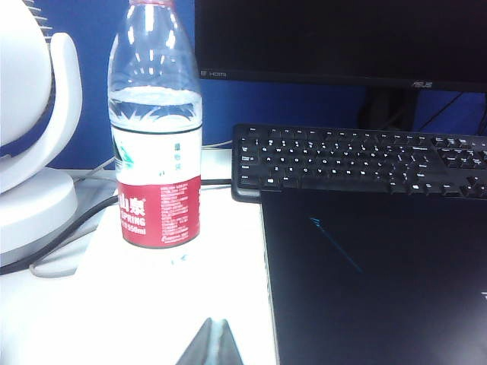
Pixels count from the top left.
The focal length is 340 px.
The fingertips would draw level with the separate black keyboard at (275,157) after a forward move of 14.2 inches.
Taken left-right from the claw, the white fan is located 9.1 inches left.
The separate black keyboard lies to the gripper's right.
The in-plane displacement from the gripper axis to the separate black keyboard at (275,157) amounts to 1.6 inches right and 4.6 inches down.
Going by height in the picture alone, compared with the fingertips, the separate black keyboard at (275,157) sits higher.
